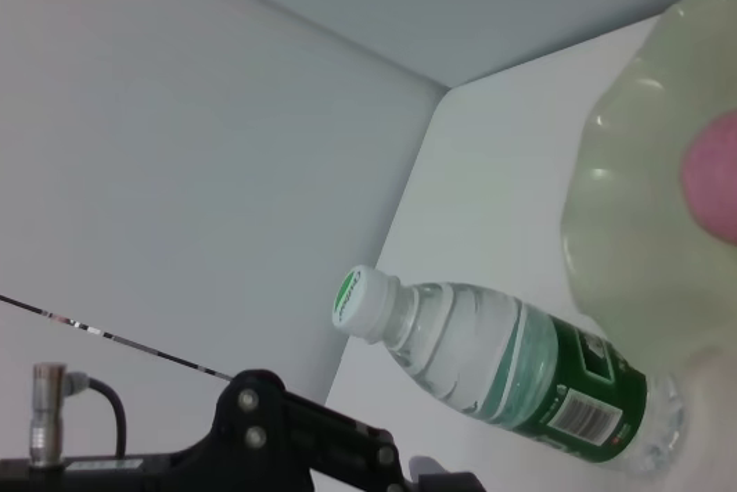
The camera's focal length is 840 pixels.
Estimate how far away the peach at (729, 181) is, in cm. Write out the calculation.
Physical size ≈ 5.9 cm
Edge pixels: (729, 112), (729, 241)
Size in the image = 241 − 112 = 129 px
Distance = focal length × physical size ÷ size in the image = 840 × 5.9 ÷ 129 = 38.4 cm
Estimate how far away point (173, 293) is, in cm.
80.3
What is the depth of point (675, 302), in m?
0.42
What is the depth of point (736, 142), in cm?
37.8
